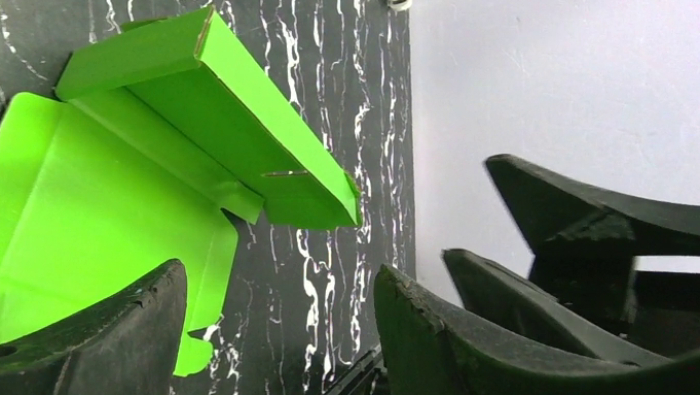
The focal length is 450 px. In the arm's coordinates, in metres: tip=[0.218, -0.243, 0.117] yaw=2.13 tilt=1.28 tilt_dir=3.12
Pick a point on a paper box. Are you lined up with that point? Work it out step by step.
Paper box: pixel (114, 200)
Going straight down, the gripper lands at: (79, 260)
Offset right in the picture ~ 0.018 m
Offset up in the picture ~ 0.028 m
Picture right, in the arm's axes = (cos(yaw), sin(yaw)) = (cos(2.13), sin(2.13)) = (-0.531, 0.848)
Picture up, in the arm's axes = (-sin(yaw), cos(yaw)) = (-0.848, -0.531)
Move = offset right * picture right + offset up * picture up = 0.018 * (-0.531, 0.848) + 0.028 * (-0.848, -0.531) = (-0.033, 0.000) m
Target = tip + move = (0.218, -0.243) + (-0.033, 0.000) = (0.185, -0.243) m
Distance to move = sqrt((-0.033)**2 + 0.000**2) = 0.033 m
Lined up (within 0.02 m)? 0.033 >= 0.02, so no
